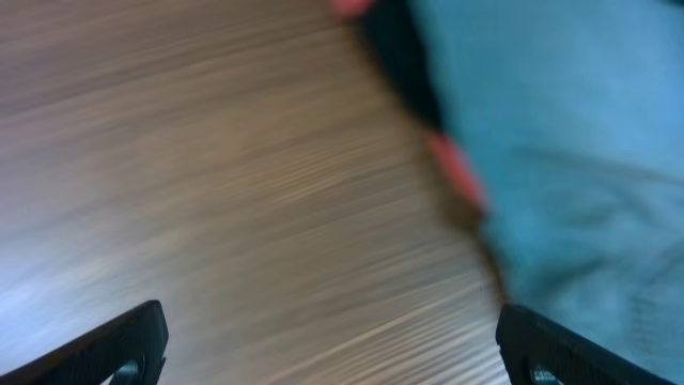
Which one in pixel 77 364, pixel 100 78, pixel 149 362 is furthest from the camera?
pixel 100 78

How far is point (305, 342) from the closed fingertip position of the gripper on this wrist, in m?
0.192

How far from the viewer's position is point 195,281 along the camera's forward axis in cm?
26.8

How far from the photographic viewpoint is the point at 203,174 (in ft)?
0.936

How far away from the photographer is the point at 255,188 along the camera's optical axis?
28.7 cm

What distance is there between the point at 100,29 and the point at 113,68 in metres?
0.041

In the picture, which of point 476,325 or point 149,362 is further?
point 476,325

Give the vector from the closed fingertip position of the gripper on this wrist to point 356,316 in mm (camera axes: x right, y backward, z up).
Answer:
(14, -180, -64)

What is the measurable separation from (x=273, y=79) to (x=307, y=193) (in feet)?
0.352

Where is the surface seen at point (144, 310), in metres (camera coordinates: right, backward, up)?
(-0.048, -0.084, -0.029)

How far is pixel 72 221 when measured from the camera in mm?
268

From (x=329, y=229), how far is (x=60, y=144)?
230 millimetres

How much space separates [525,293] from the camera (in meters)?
0.280

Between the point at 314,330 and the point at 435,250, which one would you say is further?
the point at 435,250

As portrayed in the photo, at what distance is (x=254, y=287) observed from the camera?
27.2 cm

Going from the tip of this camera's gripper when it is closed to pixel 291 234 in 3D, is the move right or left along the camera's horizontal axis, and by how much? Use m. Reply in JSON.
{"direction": "left", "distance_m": 0.038}

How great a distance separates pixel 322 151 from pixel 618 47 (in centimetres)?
23.8

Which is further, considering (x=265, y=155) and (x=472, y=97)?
(x=265, y=155)

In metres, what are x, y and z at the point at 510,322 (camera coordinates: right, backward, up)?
(0.045, -0.090, -0.034)

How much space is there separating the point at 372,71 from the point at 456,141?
0.337 feet

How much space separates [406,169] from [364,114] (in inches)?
2.41

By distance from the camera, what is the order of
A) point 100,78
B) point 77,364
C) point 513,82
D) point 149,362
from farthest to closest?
point 100,78, point 513,82, point 149,362, point 77,364

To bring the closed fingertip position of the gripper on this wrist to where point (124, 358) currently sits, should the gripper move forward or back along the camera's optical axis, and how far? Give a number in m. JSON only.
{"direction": "back", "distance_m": 0.019}

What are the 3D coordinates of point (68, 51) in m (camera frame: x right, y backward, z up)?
(-0.232, -0.295, 0.120)

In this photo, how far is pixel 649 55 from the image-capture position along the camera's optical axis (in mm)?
256

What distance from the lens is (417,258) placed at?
0.289m

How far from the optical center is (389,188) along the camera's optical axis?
0.980 ft
